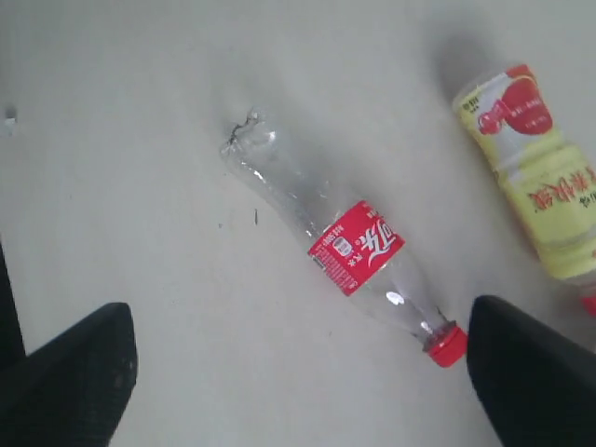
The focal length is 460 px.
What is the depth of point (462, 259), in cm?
38.7
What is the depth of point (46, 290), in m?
0.394
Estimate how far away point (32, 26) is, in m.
0.448
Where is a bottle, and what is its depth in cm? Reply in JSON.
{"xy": [340, 230], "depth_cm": 33.5}
